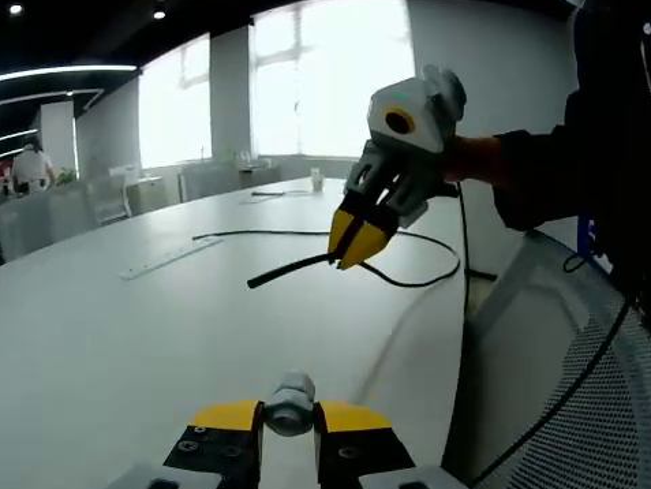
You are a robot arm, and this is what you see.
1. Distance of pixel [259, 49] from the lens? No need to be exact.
110 inches
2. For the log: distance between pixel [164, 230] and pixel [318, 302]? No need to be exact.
26 inches
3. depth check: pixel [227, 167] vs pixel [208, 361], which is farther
pixel [227, 167]
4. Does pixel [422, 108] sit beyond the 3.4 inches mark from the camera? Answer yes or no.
yes
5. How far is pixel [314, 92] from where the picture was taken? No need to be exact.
107 inches
